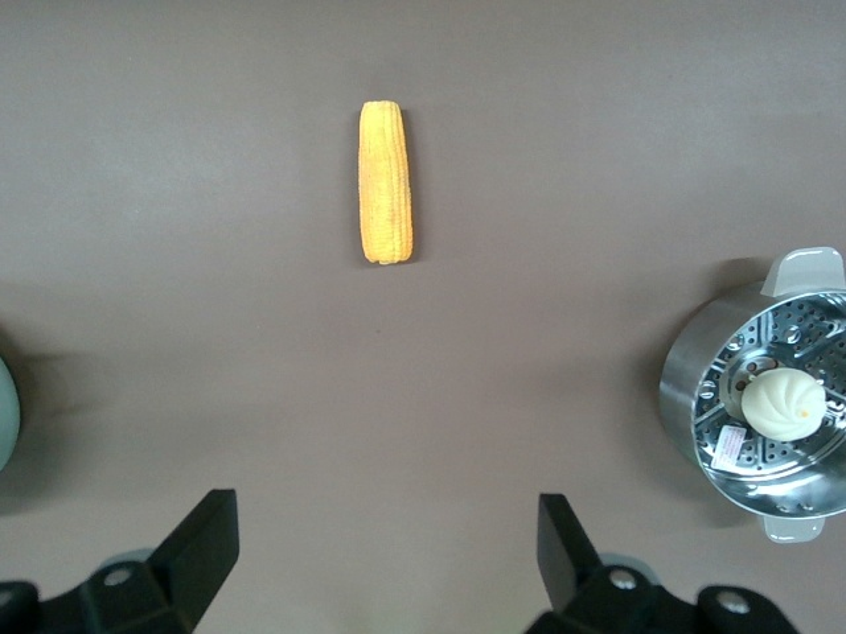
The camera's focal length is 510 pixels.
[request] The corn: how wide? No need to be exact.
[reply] That'd be about 48 mm.
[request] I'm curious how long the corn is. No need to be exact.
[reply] That's around 151 mm.
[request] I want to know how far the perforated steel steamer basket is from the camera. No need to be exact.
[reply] Somewhere near 545 mm.
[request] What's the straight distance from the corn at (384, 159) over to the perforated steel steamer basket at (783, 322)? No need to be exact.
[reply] ~456 mm
